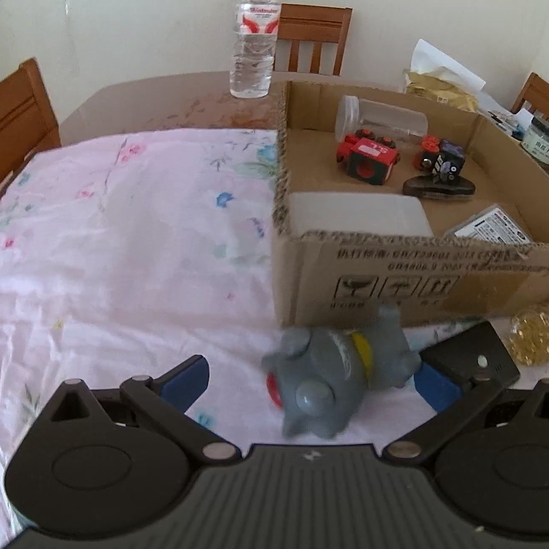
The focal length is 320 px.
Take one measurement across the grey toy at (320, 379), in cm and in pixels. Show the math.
Real size ≈ 7.0 cm
Opposite edges: (271, 396), (409, 350)
Apparent size = √((409 − 271)² + (396 − 350)²) = 145 px
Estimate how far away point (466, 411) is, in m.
0.073
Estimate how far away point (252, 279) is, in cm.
20.4
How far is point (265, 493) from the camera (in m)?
0.046
